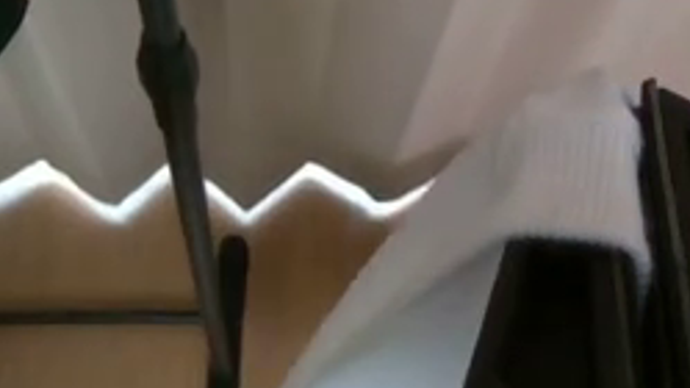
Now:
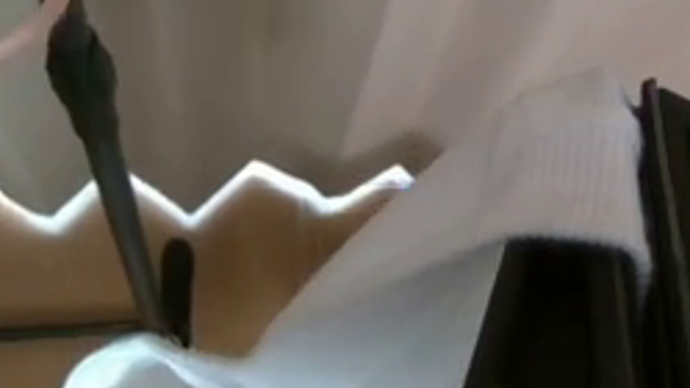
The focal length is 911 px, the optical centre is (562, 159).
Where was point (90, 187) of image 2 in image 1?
[157, 179]
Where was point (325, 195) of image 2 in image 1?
[376, 199]
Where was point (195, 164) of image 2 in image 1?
[254, 164]
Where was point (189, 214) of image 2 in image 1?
[245, 212]
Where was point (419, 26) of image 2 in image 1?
[477, 35]
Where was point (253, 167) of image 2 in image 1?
[308, 169]
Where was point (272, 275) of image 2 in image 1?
[323, 273]
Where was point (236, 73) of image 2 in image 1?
[299, 74]
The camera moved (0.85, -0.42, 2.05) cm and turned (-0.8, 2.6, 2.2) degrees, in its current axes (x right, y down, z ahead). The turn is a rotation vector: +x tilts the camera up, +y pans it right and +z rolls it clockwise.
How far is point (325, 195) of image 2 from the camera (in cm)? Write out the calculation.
Match in image 1: (376, 199)
Lens distortion: small
With the camera's turn undone = (376, 199) rotated by (0.8, -2.6, -2.2) degrees = (334, 195)
Disparity in x = 334 - 325 = 9 px, too small to triangulate
Estimated depth ≈ 137.4 cm
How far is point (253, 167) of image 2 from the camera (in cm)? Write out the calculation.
Match in image 1: (308, 169)
Lens distortion: small
With the camera's turn undone = (308, 169) rotated by (0.8, -2.6, -2.2) degrees = (263, 167)
Disparity in x = 263 - 253 = 10 px
Pixels from centre = 263 - 562 = -299 px
Depth = (focal length * move right - pixels from centre * move ahead) / disparity = (911 * 0.85 - (-299) * 2.05) / 10 = (774.35 - (-612.95)) / 10 = 1387.3 / 10 = 138.7 cm
